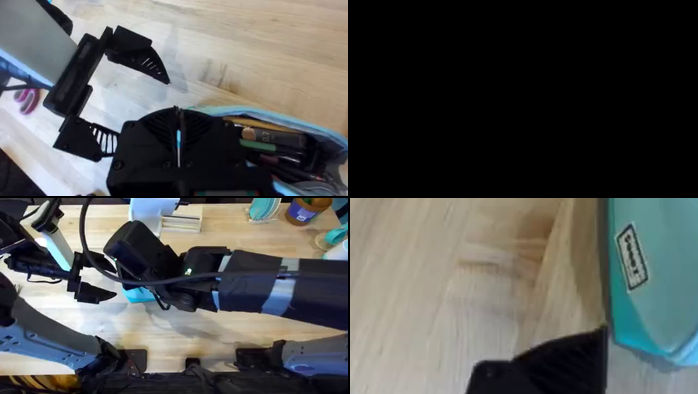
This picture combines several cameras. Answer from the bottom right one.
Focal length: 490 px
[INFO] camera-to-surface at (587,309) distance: 29 centimeters
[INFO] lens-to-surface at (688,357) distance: 24 centimeters
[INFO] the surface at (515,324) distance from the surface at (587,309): 4 centimeters
